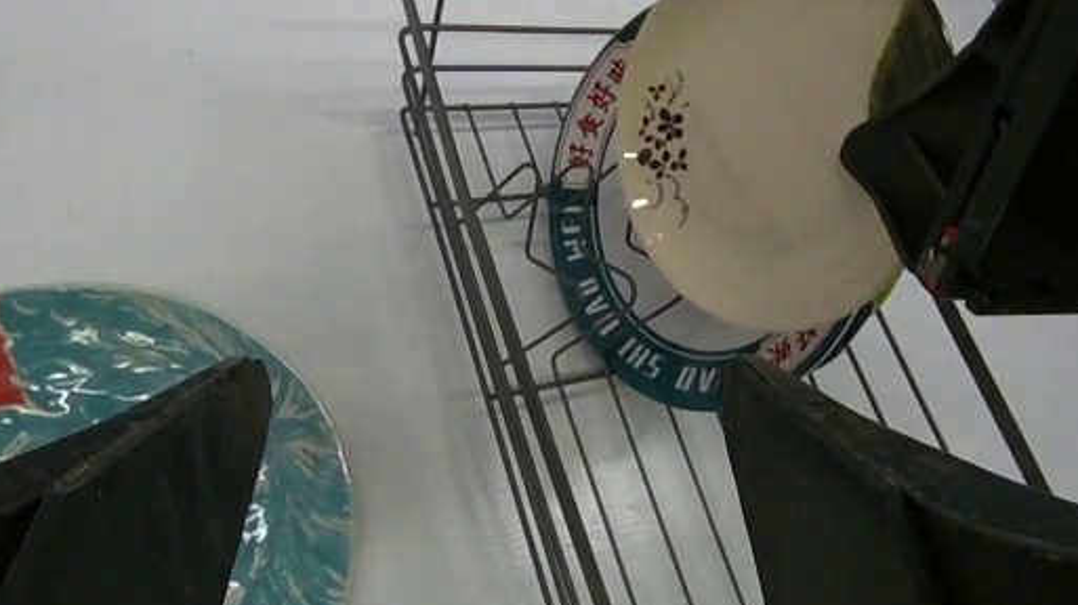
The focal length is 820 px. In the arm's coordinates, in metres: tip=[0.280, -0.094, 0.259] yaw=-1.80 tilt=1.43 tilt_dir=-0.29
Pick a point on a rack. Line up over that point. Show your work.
Rack: at (620, 488)
Where the gripper would land: (306, 583)
Error right in the picture ≈ 0.152 m
Error up in the picture ≈ 0.057 m
Picture right, in the arm's axes = (cos(yaw), sin(yaw)) = (cos(-1.80), sin(-1.80)) = (-0.227, -0.974)
Picture up, in the arm's axes = (-sin(yaw), cos(yaw)) = (0.974, -0.227)
Move = error right × picture right + error up × picture up = 0.152 × (-0.227, -0.974) + 0.057 × (0.974, -0.227) = (0.021, -0.161) m
Goal = tip + move = (0.280, -0.094) + (0.021, -0.161) = (0.301, -0.255) m
Distance to move = √(0.021² + (-0.161)²) = 0.162 m
Lined up before moving (within 0.02 m)? 0.162 ≥ 0.02, so no
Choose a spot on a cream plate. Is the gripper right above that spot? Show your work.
Cream plate: at (799, 26)
Where the gripper would land: (306, 583)
Error right in the picture ≈ 0.135 m
Error up in the picture ≈ 0.180 m
Picture right, in the arm's axes = (cos(yaw), sin(yaw)) = (cos(-1.80), sin(-1.80)) = (-0.227, -0.974)
Picture up, in the arm's axes = (-sin(yaw), cos(yaw)) = (0.974, -0.227)
Move = error right × picture right + error up × picture up = 0.135 × (-0.227, -0.974) + 0.180 × (0.974, -0.227) = (0.145, -0.172) m
Goal = tip + move = (0.280, -0.094) + (0.145, -0.172) = (0.425, -0.266) m
Distance to move = √(0.145² + (-0.172)²) = 0.225 m
Lined up (within 0.02 m)? 0.225 ≥ 0.02, so no
